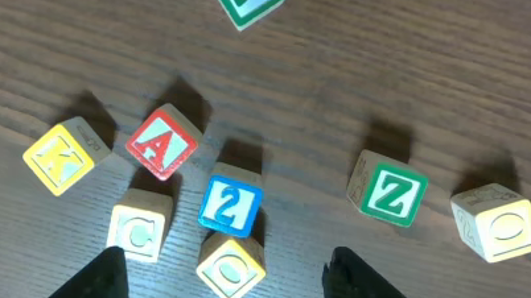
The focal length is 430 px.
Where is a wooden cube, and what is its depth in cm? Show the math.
Position in the image: (493, 212)
Endpoints: (484, 185), (508, 257)
Size in the image = sqrt((508 - 484)^2 + (257 - 185)^2) = 76 px
True size: about 4.0 cm
Depth = focal length * true size / size in the image = 430 * 4.0 / 76 = 22.6 cm
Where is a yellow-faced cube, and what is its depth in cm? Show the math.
Position in the image: (141, 214)
Endpoints: (131, 257), (146, 192)
Size in the image = sqrt((146 - 131)^2 + (257 - 192)^2) = 67 px
True size: about 3.8 cm
Depth = focal length * true size / size in the image = 430 * 3.8 / 67 = 24.4 cm
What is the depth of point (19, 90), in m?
0.259
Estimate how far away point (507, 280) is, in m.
0.263
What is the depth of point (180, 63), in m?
0.253
